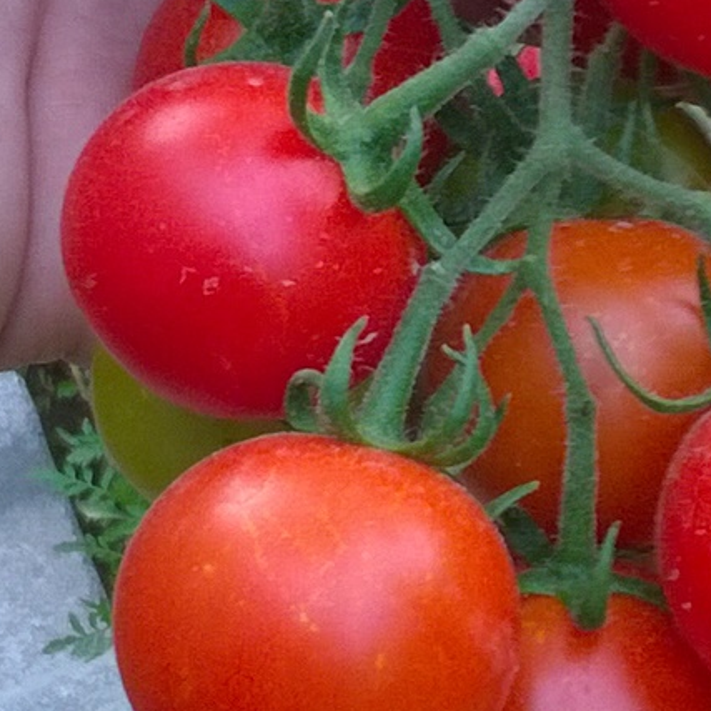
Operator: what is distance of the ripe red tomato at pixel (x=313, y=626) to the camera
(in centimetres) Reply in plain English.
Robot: Measured from the camera, the ripe red tomato at pixel (x=313, y=626) is 26.5 cm away.
